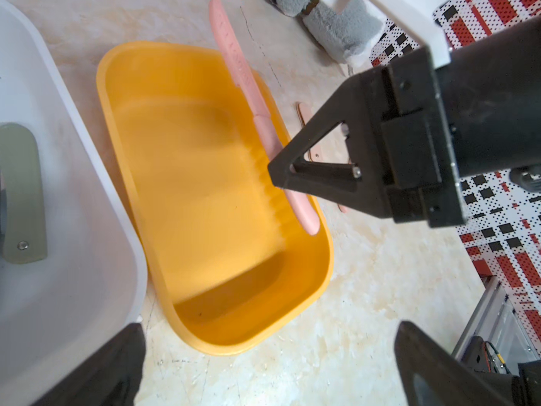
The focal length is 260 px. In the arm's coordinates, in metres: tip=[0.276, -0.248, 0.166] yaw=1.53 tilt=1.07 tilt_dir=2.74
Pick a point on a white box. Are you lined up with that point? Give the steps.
White box: at (94, 160)
Where the gripper would land, going straight down: (190, 337)
Offset right in the picture ≈ -0.077 m
Offset up in the picture ≈ 0.094 m
Picture right, in the arm's axes = (cos(yaw), sin(yaw)) = (cos(1.53), sin(1.53)) = (0.041, 0.999)
Picture up, in the arm's axes = (-sin(yaw), cos(yaw)) = (-0.999, 0.041)
Move = offset right · picture right + offset up · picture up = -0.077 · (0.041, 0.999) + 0.094 · (-0.999, 0.041) = (-0.097, -0.073) m
Goal = tip + move = (0.276, -0.248) + (-0.097, -0.073) = (0.179, -0.321) m
Distance to move = √((-0.097)² + (-0.073)²) = 0.121 m
Lined up (within 0.02 m)? 0.121 ≥ 0.02, so no
